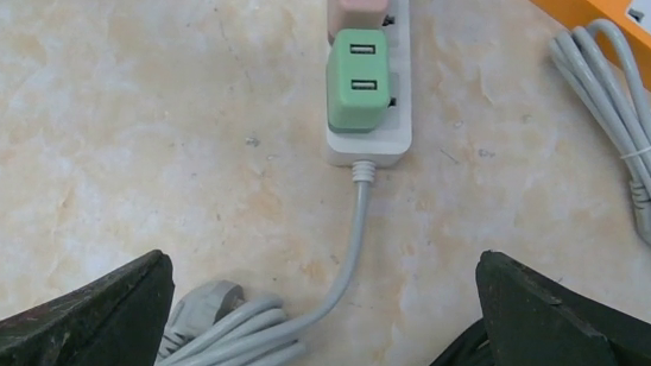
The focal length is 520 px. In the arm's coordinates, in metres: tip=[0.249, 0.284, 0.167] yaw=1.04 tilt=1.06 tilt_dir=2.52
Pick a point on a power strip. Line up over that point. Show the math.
Power strip: pixel (384, 152)
Where the gripper would land: (291, 274)
Offset right in the image: about 0.048 m
Offset up in the image: about 0.066 m
Image right, in the arm's axes = (cos(yaw), sin(yaw)) = (cos(1.04), sin(1.04)) = (0.506, 0.862)
Image up, in the arm's axes = (-sin(yaw), cos(yaw)) = (-0.862, 0.506)
Move = offset right * image right + offset up * image up = 0.048 * (0.506, 0.862) + 0.066 * (-0.862, 0.506) = (-0.033, 0.075) m
New position = tip + move = (0.249, 0.284) + (-0.033, 0.075) = (0.216, 0.359) m
Distance to move = sqrt((-0.033)^2 + 0.075^2) = 0.082 m
Lined up before moving (within 0.02 m)? 0.082 >= 0.02, so no
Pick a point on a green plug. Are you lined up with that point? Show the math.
Green plug: pixel (360, 56)
Where the gripper would land: (291, 274)
Offset right in the image: about 0.025 m
Offset up in the image: about 0.099 m
Image right, in the arm's axes = (cos(yaw), sin(yaw)) = (cos(1.04), sin(1.04)) = (0.506, 0.862)
Image up, in the arm's axes = (-sin(yaw), cos(yaw)) = (-0.862, 0.506)
Move = offset right * image right + offset up * image up = 0.025 * (0.506, 0.862) + 0.099 * (-0.862, 0.506) = (-0.073, 0.072) m
New position = tip + move = (0.249, 0.284) + (-0.073, 0.072) = (0.176, 0.356) m
Distance to move = sqrt((-0.073)^2 + 0.072^2) = 0.103 m
Lined up (within 0.02 m)? 0.103 >= 0.02, so no
